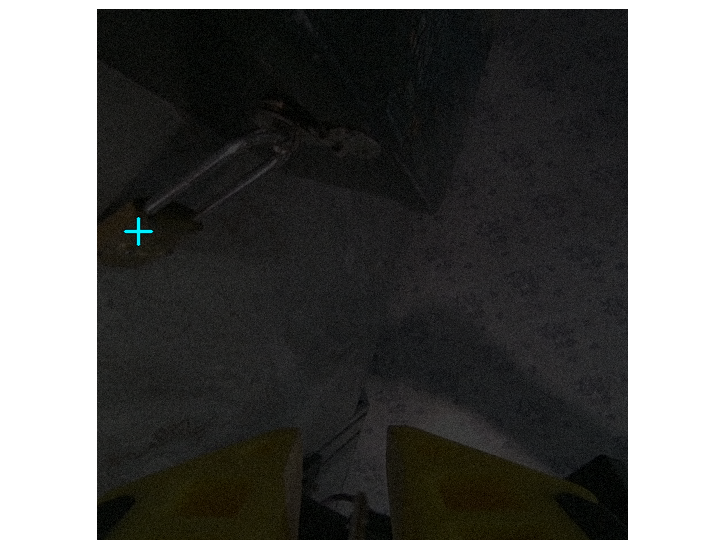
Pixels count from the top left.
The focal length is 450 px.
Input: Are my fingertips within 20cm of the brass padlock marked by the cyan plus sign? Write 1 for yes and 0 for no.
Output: 1
